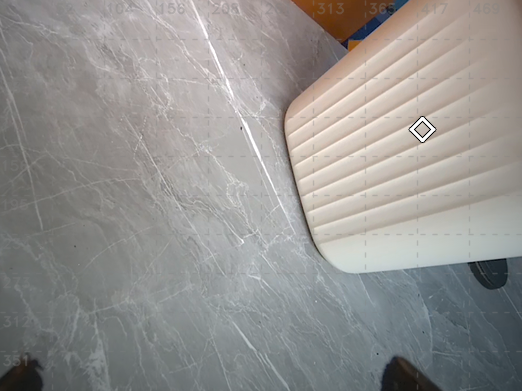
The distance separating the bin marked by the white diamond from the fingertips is 24.9 cm.
